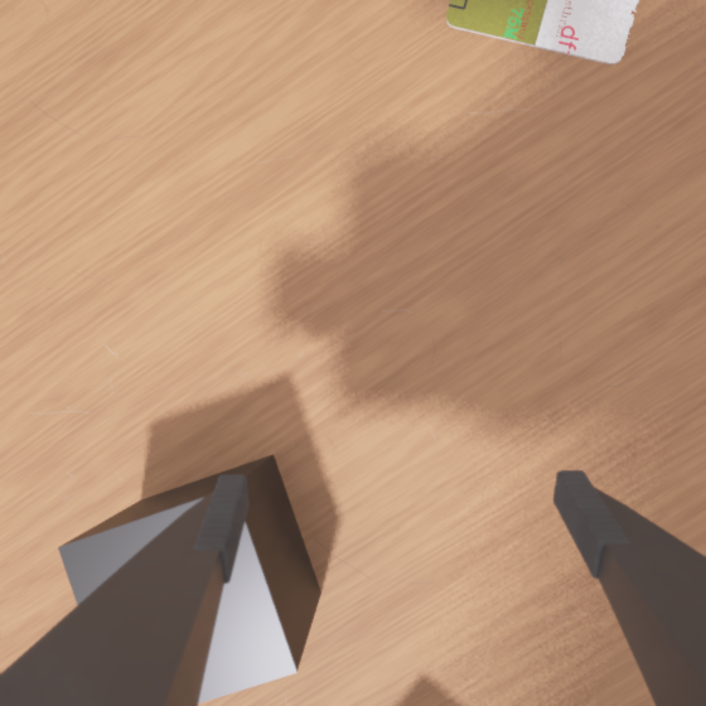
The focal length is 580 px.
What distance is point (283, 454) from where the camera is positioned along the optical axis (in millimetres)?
181

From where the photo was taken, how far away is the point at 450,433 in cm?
17.7

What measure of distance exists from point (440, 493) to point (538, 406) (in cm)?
4.0

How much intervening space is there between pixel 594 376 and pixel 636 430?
20 mm

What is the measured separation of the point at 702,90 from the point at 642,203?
0.037m

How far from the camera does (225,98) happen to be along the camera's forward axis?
182mm

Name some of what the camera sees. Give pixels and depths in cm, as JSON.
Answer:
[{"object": "cube", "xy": [257, 586], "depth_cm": 13.5}]

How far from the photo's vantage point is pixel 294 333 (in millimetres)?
180

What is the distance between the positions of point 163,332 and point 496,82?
12.8 centimetres

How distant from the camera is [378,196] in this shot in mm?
179

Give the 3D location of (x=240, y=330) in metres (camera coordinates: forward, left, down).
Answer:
(0.182, 0.035, -0.007)

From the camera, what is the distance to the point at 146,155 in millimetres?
184

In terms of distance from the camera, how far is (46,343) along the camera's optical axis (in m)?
0.186

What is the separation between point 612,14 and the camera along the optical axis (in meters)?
0.173

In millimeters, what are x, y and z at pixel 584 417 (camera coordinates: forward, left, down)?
(174, -69, 19)
